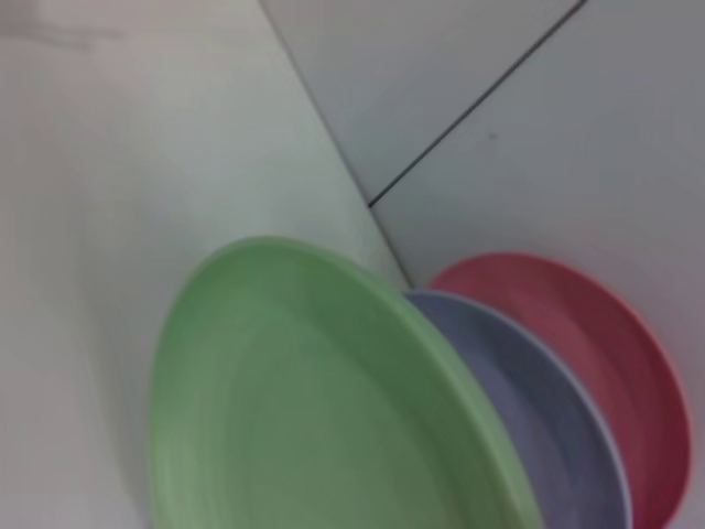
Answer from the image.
<question>Less than 0.2 m from the camera: is that where the red plate at (596, 332) is? Format: JSON</question>
<answer>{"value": false}</answer>
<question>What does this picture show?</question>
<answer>A slightly blurry, tilted view of round, overlapping plates in different colours, set against pale, plain surfaces with a dark seam line.</answer>
<question>distance from camera to the spot at pixel (41, 300)? In metres, please. A rough figure will do. Format: JSON</question>
<answer>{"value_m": 0.39}</answer>
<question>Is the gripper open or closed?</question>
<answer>No gripper is visible in the photo, so it can't be told.</answer>
<question>From where the camera stands, is the lavender plate at (540, 386) or the spot at pixel (304, 150) closer? Format: JSON</question>
<answer>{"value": "lavender plate at (540, 386)"}</answer>
<question>Find the depth of the spot at pixel (484, 115). In metres, please. A rough figure will do. Format: JSON</question>
<answer>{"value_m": 0.46}</answer>
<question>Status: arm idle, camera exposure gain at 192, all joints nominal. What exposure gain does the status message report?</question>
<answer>The reported exposure gain is 192.</answer>
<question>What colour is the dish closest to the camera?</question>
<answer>Light green</answer>
